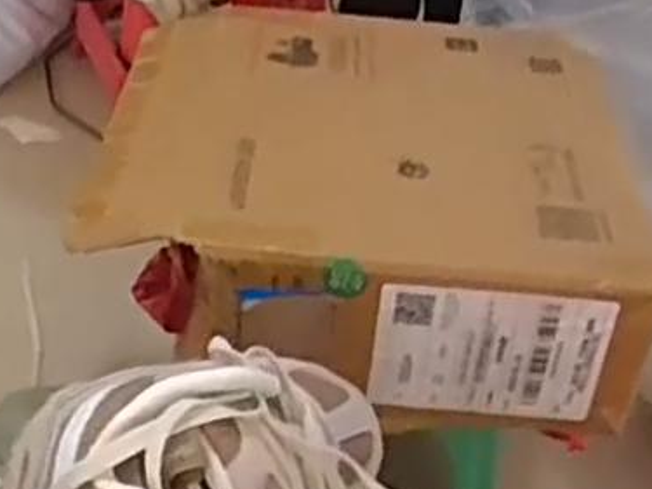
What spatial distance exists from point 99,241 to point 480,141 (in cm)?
29.8

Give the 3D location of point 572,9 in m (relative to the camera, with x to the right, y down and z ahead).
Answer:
(0.220, -0.208, 1.041)

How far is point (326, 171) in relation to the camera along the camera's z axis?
0.808 metres

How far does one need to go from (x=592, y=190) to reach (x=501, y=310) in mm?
133

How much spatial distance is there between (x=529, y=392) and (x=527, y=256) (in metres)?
0.093

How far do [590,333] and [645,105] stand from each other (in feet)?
1.025

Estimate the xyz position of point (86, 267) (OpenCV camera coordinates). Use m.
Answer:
(-0.264, 0.026, 1.256)

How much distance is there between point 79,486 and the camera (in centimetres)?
39.7

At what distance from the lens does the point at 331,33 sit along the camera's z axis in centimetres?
99.7

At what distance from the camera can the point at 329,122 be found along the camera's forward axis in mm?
872

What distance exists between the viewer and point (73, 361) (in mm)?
1129

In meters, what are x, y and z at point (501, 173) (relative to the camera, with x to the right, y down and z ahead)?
(0.125, -0.050, 0.821)

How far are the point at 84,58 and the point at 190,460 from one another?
1304 millimetres

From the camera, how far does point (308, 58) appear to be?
37.62 inches

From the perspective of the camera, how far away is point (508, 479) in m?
1.032

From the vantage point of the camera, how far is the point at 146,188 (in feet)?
2.519

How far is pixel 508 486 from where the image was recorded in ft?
3.386

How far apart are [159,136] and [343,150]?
13.3 cm
